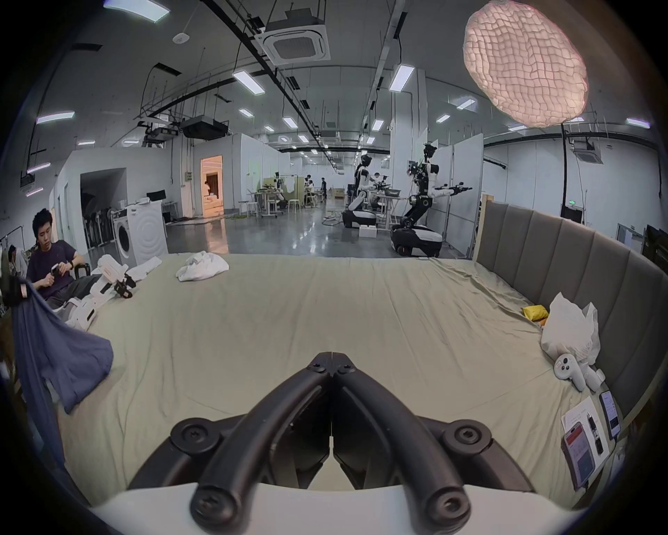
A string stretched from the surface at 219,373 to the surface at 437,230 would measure 12.8 ft.
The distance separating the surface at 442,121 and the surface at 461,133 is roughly 3.2 ft.
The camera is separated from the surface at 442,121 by 16.2 ft.
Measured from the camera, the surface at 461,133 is 16.9 ft away.
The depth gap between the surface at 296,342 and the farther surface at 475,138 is 4.6 ft.
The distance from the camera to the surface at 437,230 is 11.2 ft.
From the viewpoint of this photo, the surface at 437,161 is 10.2 ft away.
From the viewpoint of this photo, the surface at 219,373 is 1.0 ft away.
